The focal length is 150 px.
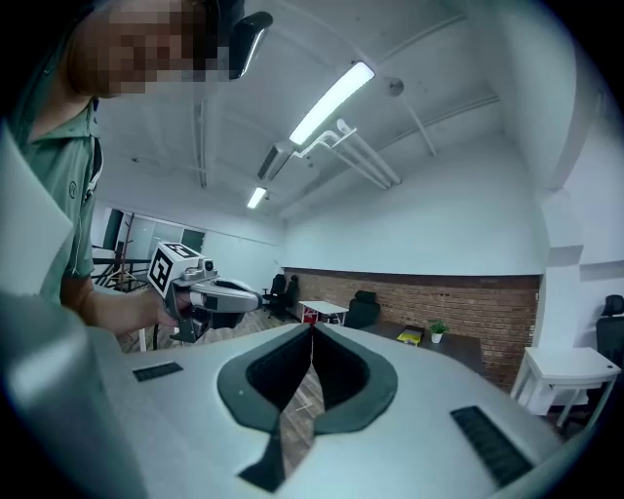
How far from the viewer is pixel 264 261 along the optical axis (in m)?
4.49

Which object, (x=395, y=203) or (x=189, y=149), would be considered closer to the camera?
(x=395, y=203)

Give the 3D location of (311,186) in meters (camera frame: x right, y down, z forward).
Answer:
(-0.025, -1.371, 3.045)

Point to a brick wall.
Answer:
[468,302]

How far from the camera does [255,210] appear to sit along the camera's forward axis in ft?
14.37

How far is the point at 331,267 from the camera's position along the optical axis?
2765 mm

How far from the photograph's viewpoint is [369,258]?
211.7cm

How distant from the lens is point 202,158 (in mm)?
2314

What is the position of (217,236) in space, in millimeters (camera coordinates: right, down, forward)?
(-2723, -378, 3780)

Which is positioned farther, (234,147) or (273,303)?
(273,303)

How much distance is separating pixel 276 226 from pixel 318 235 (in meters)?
2.00

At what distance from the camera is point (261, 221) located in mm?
4483

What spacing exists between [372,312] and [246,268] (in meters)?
3.68

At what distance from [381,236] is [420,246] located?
58.1cm

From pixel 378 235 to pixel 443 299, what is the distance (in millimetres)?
1200

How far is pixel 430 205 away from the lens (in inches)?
58.09

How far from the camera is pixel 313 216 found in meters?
3.64

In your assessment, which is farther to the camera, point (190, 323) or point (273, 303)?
point (273, 303)
